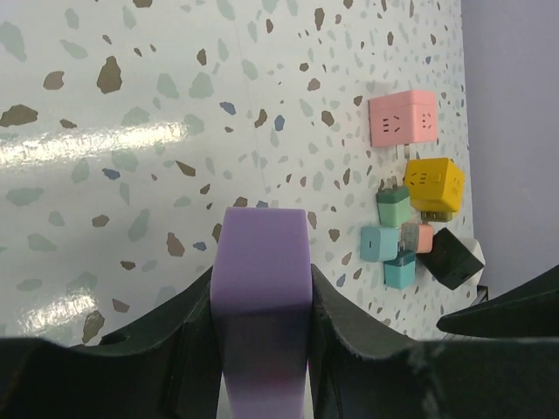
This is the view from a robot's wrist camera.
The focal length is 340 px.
Which one's nearer, the spot at (340, 242) or the spot at (21, 297)?
spot at (21, 297)
In this picture, how far from the camera is the spot at (331, 337)? In millimetres, please. Leave out the unit.
75
quick q: the spot at (182, 271) farther from cam than the spot at (324, 344)? True or false?
true
What depth would a depth sensor at the camera report for the spot at (120, 248)? In millimetres, please. Leave out the unit.
230
I'd like to know the distance between the spot at (340, 242) and the spot at (21, 297). In millimetres, please. Leave out the unit.
292
Give me the depth of the spot at (167, 291). In millimetres, please. Leave out the unit.
254
How far is the spot at (331, 337) located from the spot at (182, 271)? In millimetres, please. Leave out the unit.
207
